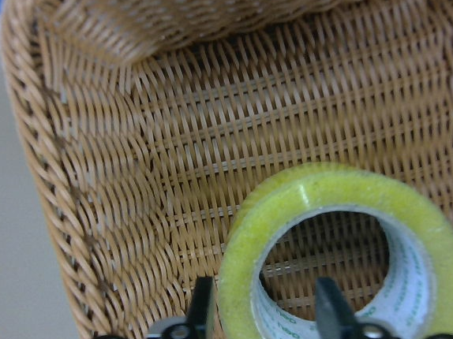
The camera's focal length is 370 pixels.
Counting only the direction the gripper points, the tape near 424,292 is ahead of the jaw tips by 2.7 cm.
Compared with the jaws, the tape near 424,292 is off to the right.
